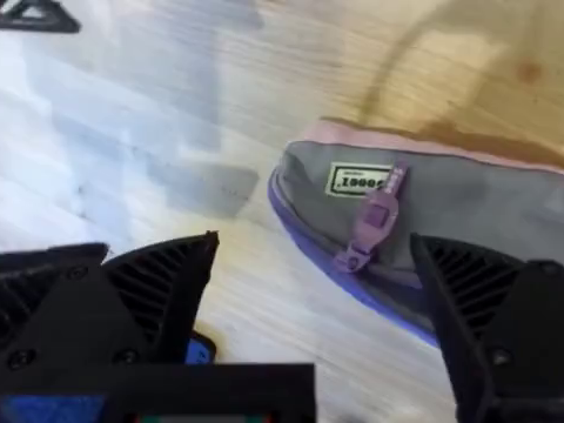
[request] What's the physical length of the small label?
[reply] 32 mm
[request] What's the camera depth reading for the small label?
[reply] 240 mm
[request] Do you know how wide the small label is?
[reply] 19 mm
